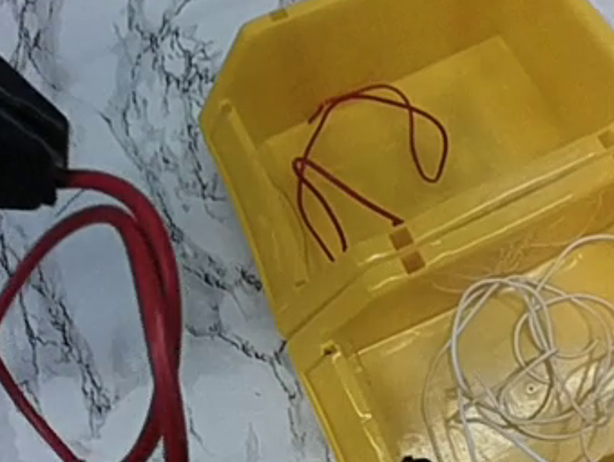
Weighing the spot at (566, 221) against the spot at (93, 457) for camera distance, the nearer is the spot at (566, 221).
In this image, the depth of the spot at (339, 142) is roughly 0.316 meters.
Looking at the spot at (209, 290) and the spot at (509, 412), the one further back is the spot at (209, 290).
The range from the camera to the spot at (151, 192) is 0.327 meters.
